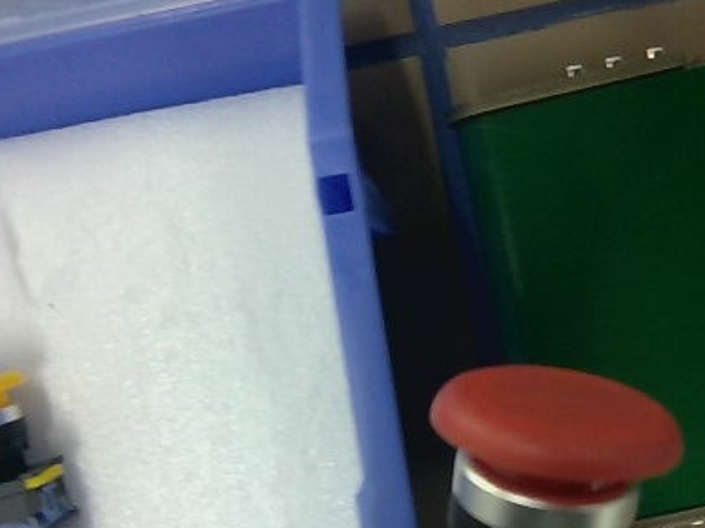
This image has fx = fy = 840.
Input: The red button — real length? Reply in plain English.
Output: About 4.3 cm.
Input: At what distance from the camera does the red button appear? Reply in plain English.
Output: Maybe 13.3 cm.
